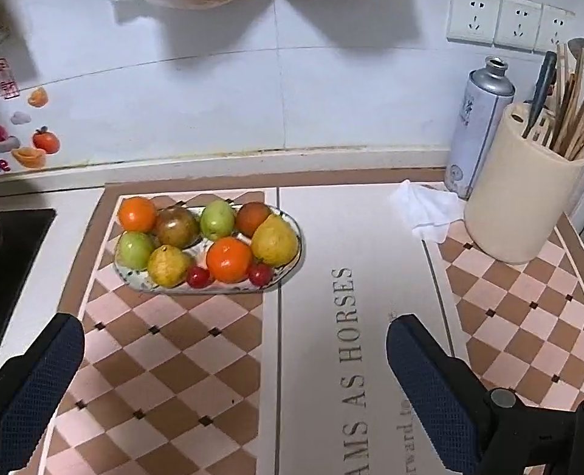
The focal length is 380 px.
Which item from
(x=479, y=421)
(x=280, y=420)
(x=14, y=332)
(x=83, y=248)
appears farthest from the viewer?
(x=83, y=248)

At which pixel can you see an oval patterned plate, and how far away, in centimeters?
(140, 278), 50.6 centimeters

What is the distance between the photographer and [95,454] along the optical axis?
0.352 m

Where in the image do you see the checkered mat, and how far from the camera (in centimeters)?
(175, 381), 42.5 centimeters

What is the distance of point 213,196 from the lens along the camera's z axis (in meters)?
0.637

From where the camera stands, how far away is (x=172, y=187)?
652 millimetres

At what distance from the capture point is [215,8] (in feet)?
1.444

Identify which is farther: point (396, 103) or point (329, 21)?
point (396, 103)

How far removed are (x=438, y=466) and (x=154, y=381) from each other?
359mm

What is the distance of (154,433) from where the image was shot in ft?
1.246

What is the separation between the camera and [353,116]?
0.599 meters

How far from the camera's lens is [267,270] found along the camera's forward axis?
490 millimetres

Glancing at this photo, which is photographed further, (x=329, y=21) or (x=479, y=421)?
(x=329, y=21)

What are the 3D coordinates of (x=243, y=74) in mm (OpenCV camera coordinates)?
(-68, -245, 526)

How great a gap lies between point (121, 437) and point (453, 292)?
0.477 metres

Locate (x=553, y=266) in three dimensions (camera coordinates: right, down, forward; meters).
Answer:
(0.445, 0.056, 0.520)

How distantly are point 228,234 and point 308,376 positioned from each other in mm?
231

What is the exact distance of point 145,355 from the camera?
0.446m

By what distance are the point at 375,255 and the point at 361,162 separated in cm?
19.4
